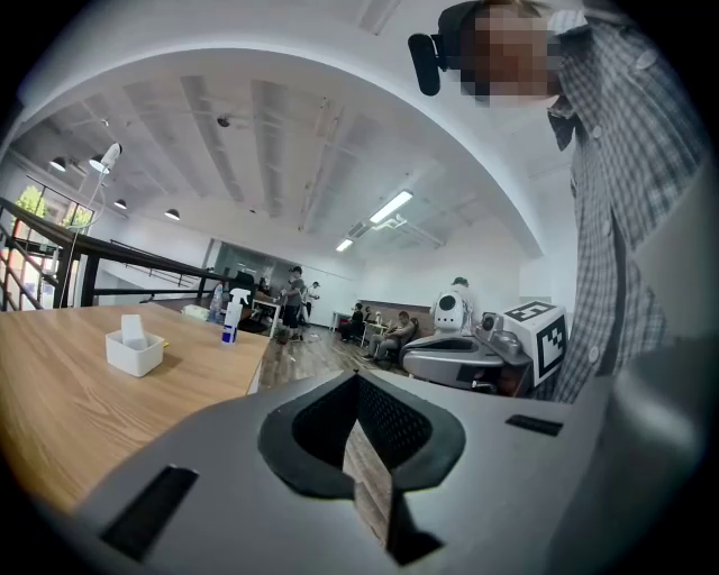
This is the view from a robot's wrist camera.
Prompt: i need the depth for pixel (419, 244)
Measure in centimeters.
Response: 399.5cm.

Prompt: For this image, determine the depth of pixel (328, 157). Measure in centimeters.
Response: 250.3cm.

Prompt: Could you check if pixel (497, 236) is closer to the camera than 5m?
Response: Yes.

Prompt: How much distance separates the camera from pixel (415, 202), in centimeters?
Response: 294.2cm.

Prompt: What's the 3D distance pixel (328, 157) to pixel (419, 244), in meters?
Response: 2.792m.

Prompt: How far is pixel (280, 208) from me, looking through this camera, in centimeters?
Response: 479.0cm.

